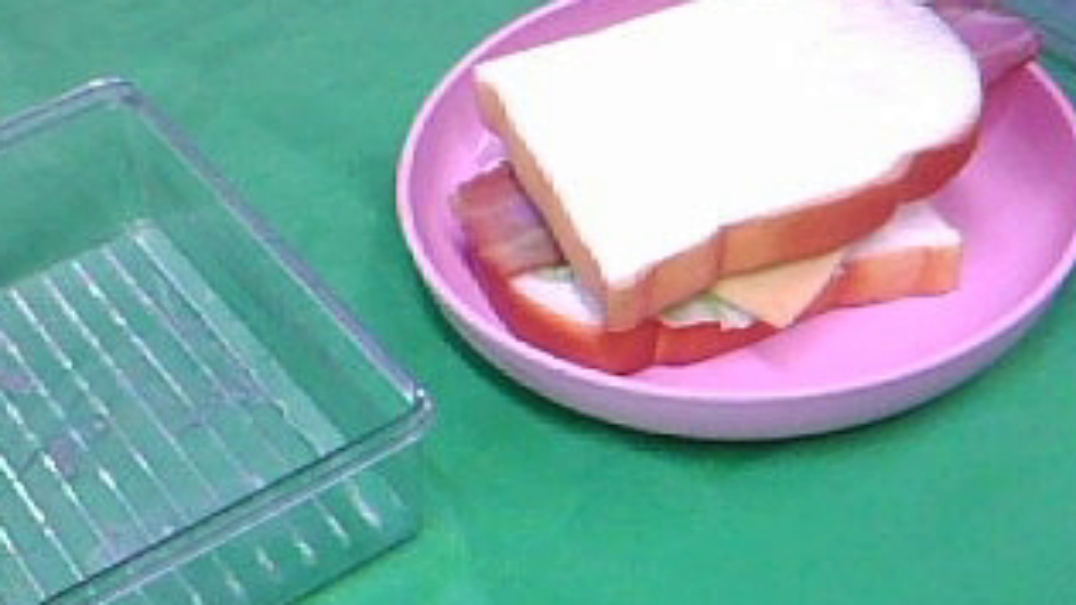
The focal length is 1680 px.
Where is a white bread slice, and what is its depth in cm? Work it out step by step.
Location: (708, 138)
Endpoints: (538, 200), (961, 42)
Span in pixels = √((961 - 538)² + (200 - 42)²) = 452 px
Actual span ≈ 14.1 cm
Distance from the camera = focal length × actual span / span in pixels = 1680 × 14.1 / 452 = 52.4 cm
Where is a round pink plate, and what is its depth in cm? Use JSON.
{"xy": [852, 367], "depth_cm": 49.6}
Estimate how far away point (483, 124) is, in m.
0.561
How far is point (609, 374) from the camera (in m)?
0.496
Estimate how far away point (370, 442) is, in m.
0.433
